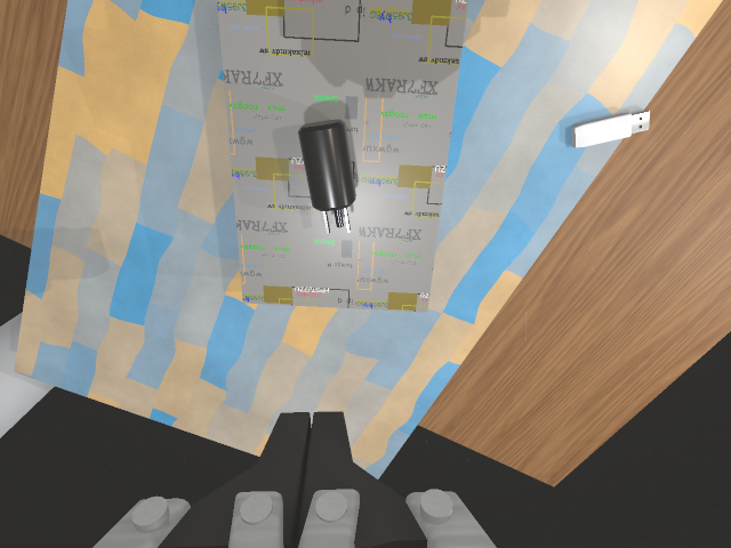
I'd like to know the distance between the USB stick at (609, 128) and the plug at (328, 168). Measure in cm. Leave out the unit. 19
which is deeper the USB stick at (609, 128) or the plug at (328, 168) USB stick
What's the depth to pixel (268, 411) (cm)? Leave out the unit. 39
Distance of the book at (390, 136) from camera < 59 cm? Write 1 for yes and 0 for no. 1
